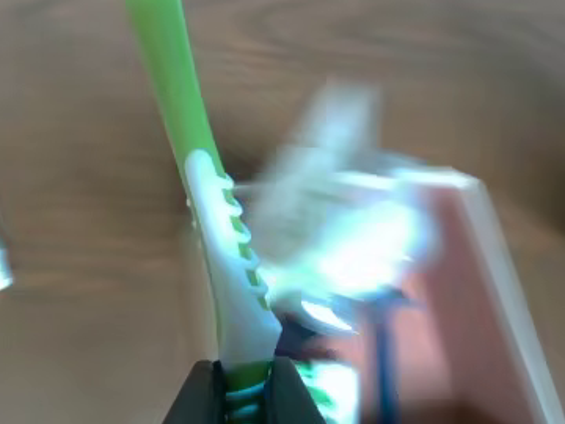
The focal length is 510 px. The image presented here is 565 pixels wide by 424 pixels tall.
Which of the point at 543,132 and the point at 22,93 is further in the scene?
the point at 543,132

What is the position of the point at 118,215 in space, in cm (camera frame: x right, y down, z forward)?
(-12.7, 0.3, 38.3)

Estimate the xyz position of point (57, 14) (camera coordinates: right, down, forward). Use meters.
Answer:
(-0.203, -0.178, 0.437)

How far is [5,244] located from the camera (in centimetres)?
34.8

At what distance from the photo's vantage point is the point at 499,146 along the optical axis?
534mm

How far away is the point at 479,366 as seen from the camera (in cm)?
36.7

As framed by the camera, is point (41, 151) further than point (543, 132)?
No

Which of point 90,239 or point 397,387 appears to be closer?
point 90,239

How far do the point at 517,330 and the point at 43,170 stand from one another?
35.1cm

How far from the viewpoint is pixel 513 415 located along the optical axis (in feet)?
1.119

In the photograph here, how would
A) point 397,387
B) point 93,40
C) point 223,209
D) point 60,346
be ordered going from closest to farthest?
point 223,209 < point 60,346 < point 397,387 < point 93,40

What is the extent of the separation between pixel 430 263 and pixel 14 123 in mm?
344

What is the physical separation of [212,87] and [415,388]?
0.302 metres

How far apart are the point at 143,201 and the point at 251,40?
0.668ft

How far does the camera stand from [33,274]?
1.136 feet

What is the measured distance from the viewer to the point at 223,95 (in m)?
0.457

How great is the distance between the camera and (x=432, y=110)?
1.729 feet

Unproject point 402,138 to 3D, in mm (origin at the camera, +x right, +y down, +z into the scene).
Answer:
(113, -70, 500)

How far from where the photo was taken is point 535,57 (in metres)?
0.609

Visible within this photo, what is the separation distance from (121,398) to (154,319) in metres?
0.057

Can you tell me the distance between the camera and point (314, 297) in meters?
0.293

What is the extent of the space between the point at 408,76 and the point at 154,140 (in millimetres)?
276

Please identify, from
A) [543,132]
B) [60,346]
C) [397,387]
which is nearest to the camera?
[60,346]
